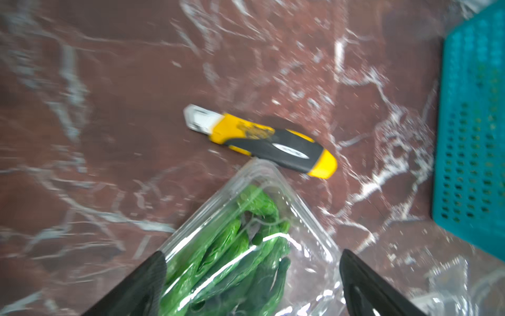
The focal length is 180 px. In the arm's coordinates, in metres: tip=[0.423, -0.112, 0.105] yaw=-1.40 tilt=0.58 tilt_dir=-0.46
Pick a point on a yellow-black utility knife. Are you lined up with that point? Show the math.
Yellow-black utility knife: pixel (283, 146)
Spot straight below the gripper: (221, 211)
Gap right in the image ≈ 0.056 m
Gap up in the image ≈ 0.059 m
Image right, in the arm's axes = (cos(yaw), sin(yaw)) = (cos(-1.40), sin(-1.40)) = (0.170, -0.985)
Image up, in the arm's axes = (-sin(yaw), cos(yaw)) = (0.985, 0.170)
Move = gap right × image right + gap up × image up = 0.056 × (0.170, -0.985) + 0.059 × (0.985, 0.170) = (0.068, -0.045) m
Target = tip + move = (0.423, -0.112) + (0.068, -0.045) = (0.491, -0.157) m
Length of the move = √(0.068² + (-0.045)²) = 0.082 m
Lined up (within 0.02 m)? 0.082 ≥ 0.02, so no
